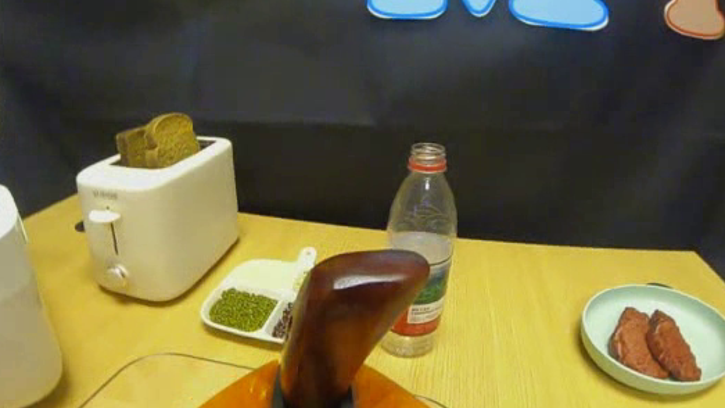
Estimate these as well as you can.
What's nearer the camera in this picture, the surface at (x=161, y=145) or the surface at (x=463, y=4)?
the surface at (x=161, y=145)
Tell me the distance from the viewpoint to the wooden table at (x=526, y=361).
approx. 400 mm
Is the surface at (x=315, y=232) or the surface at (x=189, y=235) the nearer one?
the surface at (x=189, y=235)
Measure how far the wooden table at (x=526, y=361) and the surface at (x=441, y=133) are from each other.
approx. 394 mm
